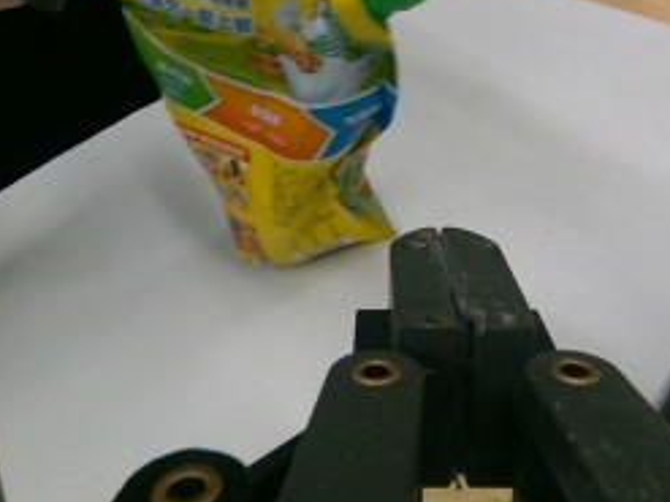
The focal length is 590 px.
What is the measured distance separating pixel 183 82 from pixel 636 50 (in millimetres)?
305

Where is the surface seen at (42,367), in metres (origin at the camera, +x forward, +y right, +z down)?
(0.371, -0.174, 0.070)

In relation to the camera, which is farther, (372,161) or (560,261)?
(372,161)

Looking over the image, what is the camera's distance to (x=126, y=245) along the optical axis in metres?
0.418

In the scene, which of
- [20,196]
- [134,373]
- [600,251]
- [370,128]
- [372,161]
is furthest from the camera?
[20,196]

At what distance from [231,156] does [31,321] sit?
202 millimetres

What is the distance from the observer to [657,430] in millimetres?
59

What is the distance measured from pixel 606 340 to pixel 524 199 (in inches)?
3.99

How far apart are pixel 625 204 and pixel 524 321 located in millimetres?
268

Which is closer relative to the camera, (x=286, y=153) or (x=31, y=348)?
(x=286, y=153)

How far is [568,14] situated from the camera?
43.9cm

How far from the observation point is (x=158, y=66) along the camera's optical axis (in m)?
0.278

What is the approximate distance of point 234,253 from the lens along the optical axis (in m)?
0.381

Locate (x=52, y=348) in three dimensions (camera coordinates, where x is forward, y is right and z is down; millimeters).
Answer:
(378, -171, 60)

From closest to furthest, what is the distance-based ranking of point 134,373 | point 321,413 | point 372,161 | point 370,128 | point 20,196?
point 321,413, point 370,128, point 134,373, point 372,161, point 20,196

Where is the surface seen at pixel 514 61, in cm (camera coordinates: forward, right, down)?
(42.2, 13.2, -14.0)

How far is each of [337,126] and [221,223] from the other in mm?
172

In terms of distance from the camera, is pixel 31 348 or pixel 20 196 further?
pixel 20 196

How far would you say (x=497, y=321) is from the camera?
8.0 cm

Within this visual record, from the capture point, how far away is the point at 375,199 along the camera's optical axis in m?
0.348

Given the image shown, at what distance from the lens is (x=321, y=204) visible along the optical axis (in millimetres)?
309

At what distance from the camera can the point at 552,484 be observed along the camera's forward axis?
0.067m

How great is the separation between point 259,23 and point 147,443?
214 millimetres
